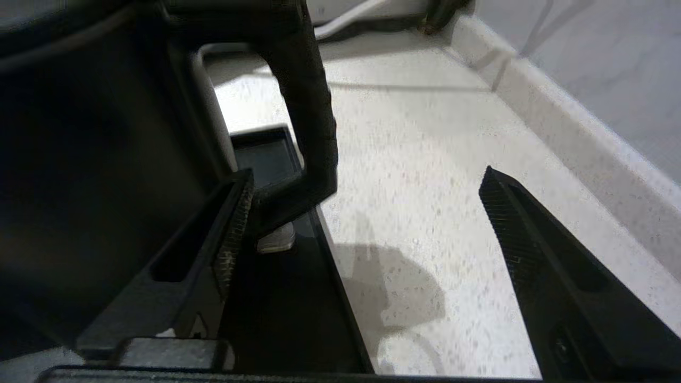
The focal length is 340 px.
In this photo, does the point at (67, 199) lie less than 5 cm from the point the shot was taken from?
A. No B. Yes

A. No

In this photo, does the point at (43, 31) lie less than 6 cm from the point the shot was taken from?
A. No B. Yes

A. No

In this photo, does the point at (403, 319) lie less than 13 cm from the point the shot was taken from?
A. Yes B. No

B. No

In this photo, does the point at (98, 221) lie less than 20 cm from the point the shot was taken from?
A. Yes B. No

A. Yes

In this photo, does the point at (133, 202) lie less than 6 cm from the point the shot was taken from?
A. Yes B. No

B. No

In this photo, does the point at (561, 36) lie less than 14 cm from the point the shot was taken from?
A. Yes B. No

B. No

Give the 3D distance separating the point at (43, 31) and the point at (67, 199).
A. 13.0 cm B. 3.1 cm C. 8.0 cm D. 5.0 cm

D. 5.0 cm

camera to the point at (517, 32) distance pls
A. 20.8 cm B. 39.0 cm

B. 39.0 cm

